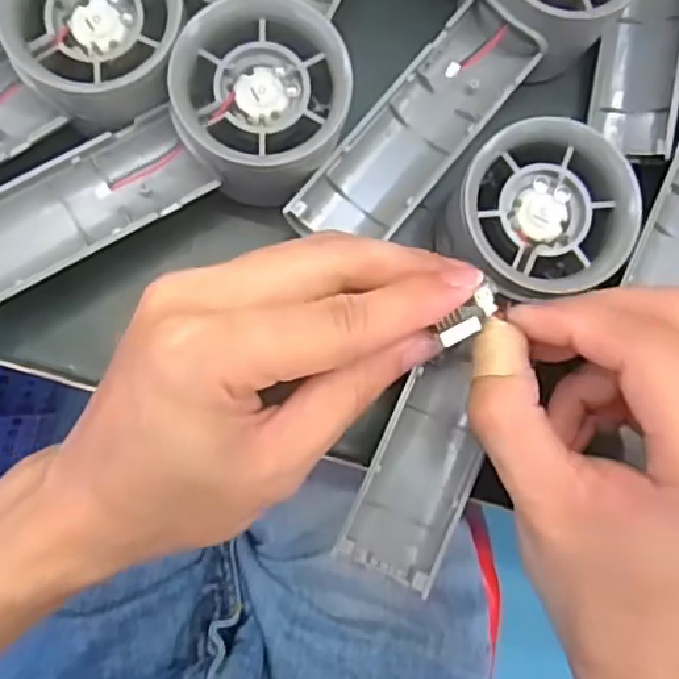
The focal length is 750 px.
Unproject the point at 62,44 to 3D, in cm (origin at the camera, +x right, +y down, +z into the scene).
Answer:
(-8.9, -9.6, 24.0)

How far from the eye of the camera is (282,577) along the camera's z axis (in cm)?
40.7

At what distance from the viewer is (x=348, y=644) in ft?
1.345

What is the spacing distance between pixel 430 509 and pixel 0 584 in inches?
5.32

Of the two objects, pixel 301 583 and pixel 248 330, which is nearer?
pixel 248 330

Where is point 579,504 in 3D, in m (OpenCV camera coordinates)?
(0.068, 0.047, 0.215)

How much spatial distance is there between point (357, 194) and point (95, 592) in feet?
0.900

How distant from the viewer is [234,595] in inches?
16.86

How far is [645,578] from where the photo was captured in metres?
0.206

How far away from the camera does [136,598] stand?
41.3 centimetres

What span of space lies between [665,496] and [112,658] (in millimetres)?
321

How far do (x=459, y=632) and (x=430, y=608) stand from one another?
0.080ft

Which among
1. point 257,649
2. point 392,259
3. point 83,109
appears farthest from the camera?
point 257,649

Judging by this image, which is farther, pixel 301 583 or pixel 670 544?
pixel 301 583

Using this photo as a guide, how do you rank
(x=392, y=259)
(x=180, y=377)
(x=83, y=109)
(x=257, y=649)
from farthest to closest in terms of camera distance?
1. (x=257, y=649)
2. (x=83, y=109)
3. (x=392, y=259)
4. (x=180, y=377)

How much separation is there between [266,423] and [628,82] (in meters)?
0.198

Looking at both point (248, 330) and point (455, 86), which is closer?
point (248, 330)

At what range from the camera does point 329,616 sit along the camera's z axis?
15.71 inches

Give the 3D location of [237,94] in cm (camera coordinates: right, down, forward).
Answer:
(-3.4, -8.1, 24.5)

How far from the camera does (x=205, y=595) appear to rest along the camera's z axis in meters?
0.433

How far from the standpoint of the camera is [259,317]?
0.649 feet

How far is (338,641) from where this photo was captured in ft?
1.344

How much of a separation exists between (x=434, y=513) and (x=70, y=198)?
6.55 inches
